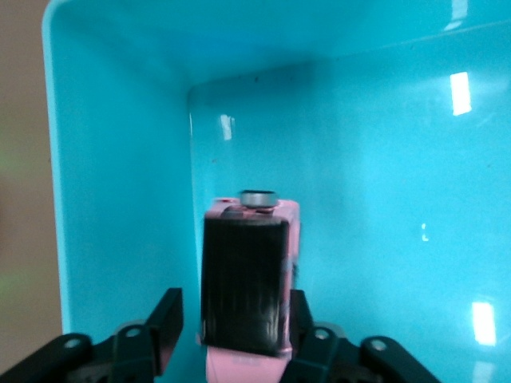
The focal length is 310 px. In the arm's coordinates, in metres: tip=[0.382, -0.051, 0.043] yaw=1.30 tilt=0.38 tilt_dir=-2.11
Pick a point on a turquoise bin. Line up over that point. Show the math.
Turquoise bin: at (136, 80)
Spot straight below the gripper: (237, 305)
Error right in the image ~ -0.070 m
Error up in the image ~ 0.130 m
Image right, in the arm's axes = (cos(yaw), sin(yaw)) = (cos(1.30), sin(1.30)) = (0.267, 0.964)
Image up, in the arm's axes = (-sin(yaw), cos(yaw)) = (-0.964, 0.267)
Move = error right * image right + error up * image up = -0.070 * (0.267, 0.964) + 0.130 * (-0.964, 0.267) = (-0.144, -0.033) m
Target = tip + move = (0.382, -0.051) + (-0.144, -0.033) = (0.238, -0.084) m
Length of the move = sqrt((-0.144)**2 + (-0.033)**2) = 0.148 m
Lined up before moving (within 0.02 m)? 0.148 >= 0.02, so no
